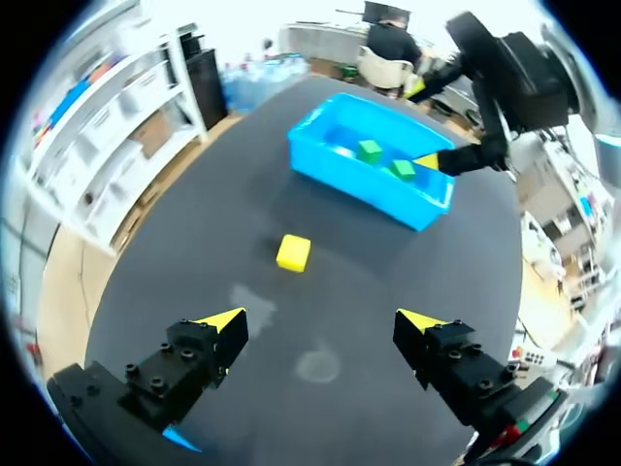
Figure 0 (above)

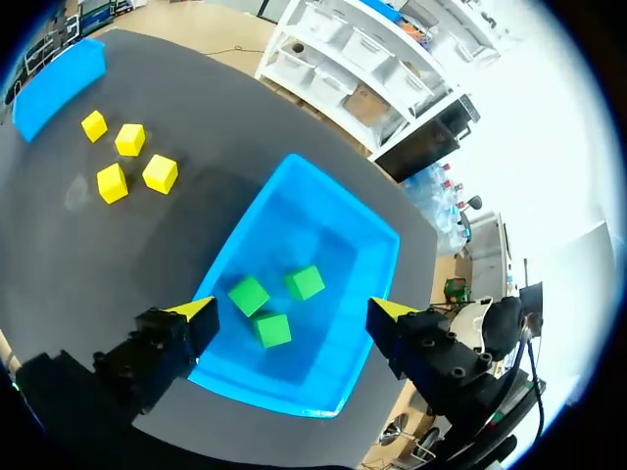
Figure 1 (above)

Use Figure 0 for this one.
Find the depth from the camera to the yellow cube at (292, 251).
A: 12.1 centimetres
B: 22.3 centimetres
B
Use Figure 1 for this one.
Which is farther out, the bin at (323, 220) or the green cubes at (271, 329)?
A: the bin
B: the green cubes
A
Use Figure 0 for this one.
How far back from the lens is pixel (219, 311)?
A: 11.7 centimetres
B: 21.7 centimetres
B
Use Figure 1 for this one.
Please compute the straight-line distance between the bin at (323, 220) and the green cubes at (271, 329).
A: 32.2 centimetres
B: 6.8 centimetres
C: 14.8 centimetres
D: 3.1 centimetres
C
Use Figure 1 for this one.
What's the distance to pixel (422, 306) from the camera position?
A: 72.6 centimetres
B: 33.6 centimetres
B
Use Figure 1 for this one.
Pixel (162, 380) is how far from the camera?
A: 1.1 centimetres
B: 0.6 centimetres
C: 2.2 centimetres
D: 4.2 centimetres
D
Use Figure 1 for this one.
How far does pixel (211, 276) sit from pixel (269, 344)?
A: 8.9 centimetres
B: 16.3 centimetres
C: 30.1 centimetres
A
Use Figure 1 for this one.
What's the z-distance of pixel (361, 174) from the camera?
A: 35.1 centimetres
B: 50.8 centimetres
A
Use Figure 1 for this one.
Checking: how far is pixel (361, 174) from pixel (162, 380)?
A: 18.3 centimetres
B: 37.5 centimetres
B
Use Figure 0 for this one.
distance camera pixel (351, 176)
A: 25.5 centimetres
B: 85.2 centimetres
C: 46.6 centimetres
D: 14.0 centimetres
A
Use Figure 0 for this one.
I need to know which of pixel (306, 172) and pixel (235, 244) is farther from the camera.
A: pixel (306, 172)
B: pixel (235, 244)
A
